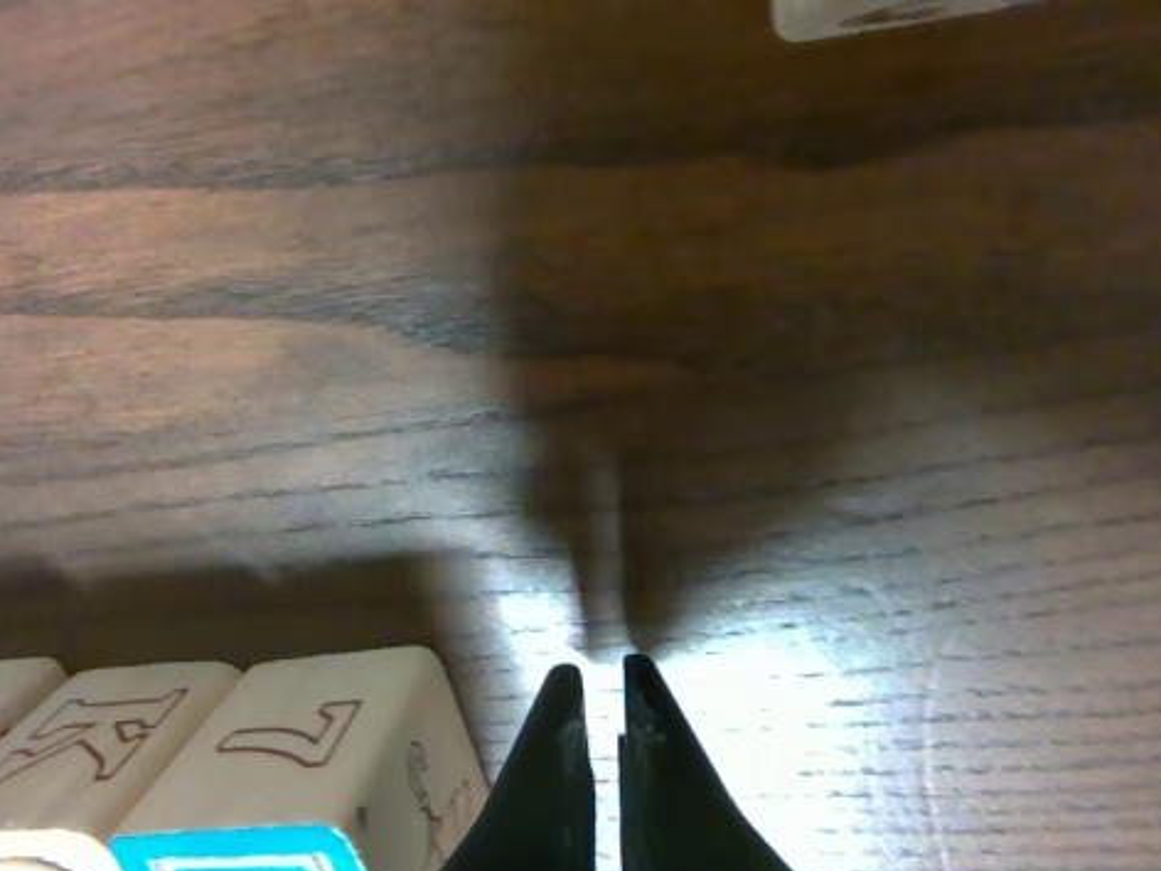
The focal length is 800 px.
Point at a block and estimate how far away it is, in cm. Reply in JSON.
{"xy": [323, 788], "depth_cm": 8.6}
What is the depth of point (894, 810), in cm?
10.6
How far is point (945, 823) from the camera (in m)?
0.106
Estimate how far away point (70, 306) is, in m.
0.098
